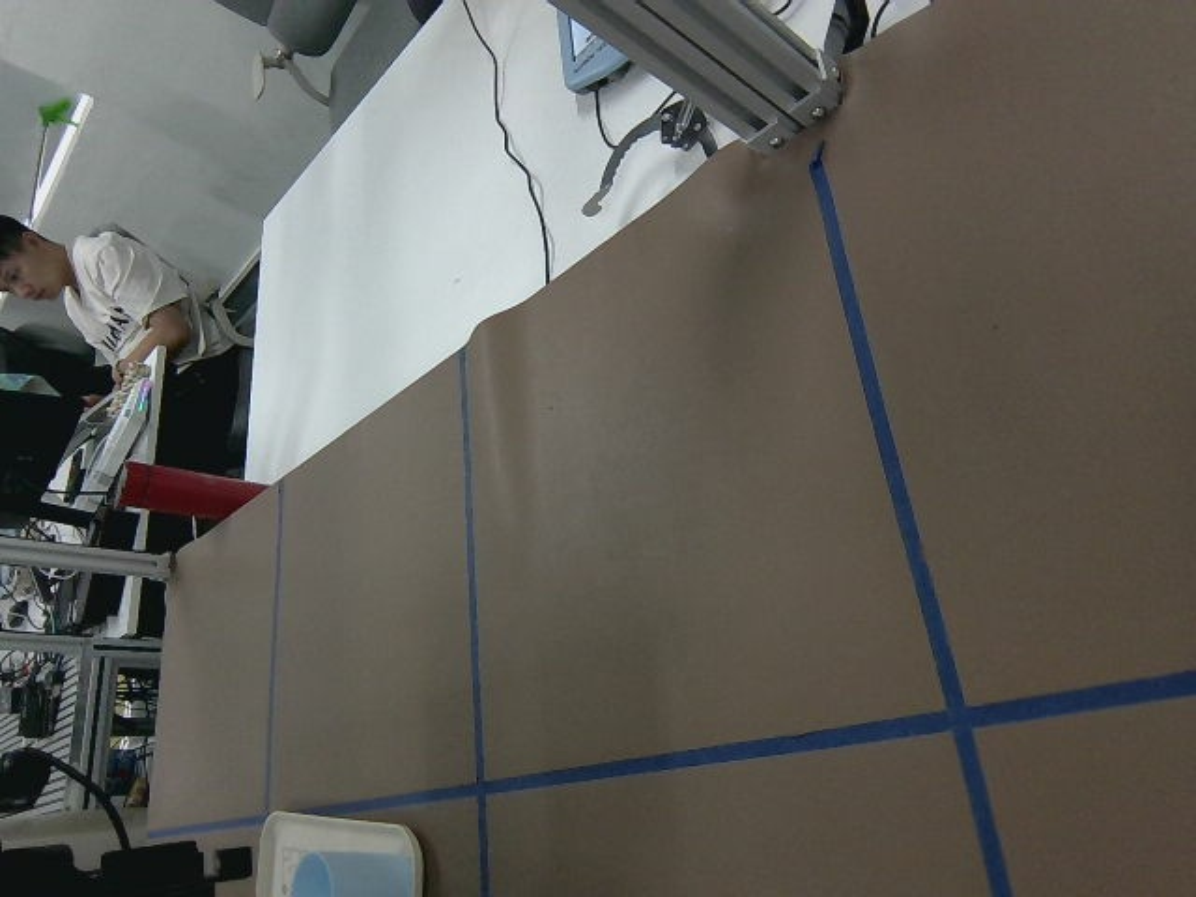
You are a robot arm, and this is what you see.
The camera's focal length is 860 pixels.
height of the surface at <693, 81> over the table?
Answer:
0.092 metres
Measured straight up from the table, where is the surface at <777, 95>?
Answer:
0.041 metres
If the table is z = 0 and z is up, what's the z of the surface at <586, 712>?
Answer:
0.000 metres
